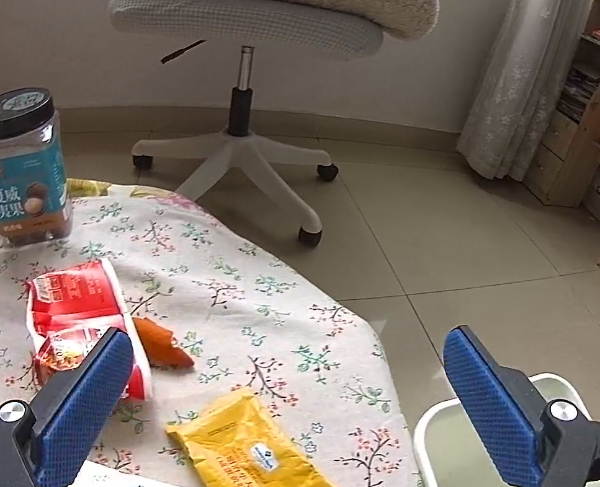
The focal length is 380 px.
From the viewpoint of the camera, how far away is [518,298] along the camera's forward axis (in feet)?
2.84

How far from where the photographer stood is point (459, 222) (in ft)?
3.57

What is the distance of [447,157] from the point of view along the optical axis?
1.46 m

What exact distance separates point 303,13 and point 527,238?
1.00m

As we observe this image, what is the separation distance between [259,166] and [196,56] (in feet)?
1.73

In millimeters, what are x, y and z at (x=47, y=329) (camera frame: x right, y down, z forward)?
(-196, 70, 247)

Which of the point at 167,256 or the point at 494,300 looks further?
the point at 494,300

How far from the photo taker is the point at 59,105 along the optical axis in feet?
3.43

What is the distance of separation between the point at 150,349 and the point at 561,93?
5.235ft

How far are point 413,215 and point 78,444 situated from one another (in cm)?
107.0

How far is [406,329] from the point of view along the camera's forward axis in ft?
2.40

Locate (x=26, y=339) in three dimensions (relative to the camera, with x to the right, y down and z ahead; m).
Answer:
(-0.249, 0.092, 0.278)

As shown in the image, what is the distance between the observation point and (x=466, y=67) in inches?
50.80

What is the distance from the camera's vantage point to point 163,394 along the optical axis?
277 millimetres

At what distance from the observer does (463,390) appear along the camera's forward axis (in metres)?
0.10

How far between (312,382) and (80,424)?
0.850 feet

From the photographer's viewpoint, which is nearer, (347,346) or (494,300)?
(347,346)

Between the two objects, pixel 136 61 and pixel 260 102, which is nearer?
pixel 136 61

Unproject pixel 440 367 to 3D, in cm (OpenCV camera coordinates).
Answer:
(26.7, 23.9, 67.1)

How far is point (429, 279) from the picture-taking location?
0.86m

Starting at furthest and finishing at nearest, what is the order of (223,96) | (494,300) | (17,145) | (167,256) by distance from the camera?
(223,96), (494,300), (167,256), (17,145)

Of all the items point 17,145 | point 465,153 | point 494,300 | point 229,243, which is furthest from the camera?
point 465,153

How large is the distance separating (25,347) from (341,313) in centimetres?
31.7
